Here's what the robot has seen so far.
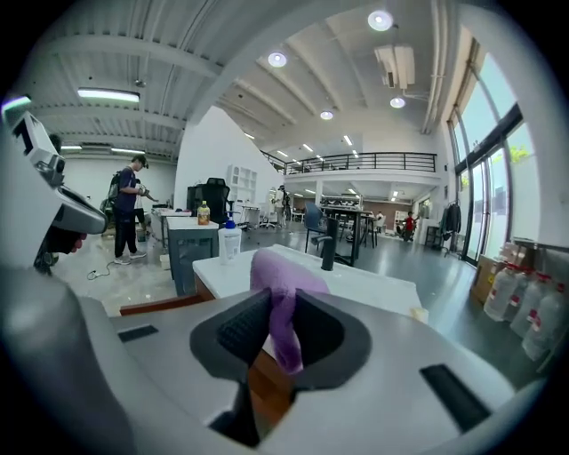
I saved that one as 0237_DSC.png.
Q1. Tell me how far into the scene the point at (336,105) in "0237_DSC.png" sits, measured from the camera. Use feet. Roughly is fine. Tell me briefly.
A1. Looks like 16 feet.

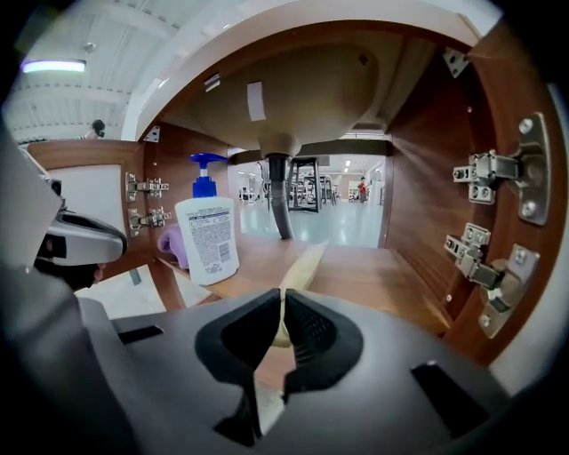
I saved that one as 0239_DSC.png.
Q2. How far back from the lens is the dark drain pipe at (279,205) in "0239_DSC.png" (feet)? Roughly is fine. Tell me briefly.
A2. Roughly 1 foot from the viewpoint.

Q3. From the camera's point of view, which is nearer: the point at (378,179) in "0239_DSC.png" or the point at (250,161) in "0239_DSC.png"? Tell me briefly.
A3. The point at (250,161) in "0239_DSC.png".

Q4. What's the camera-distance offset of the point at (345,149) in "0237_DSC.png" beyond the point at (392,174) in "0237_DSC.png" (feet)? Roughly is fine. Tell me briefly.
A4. By about 9 feet.

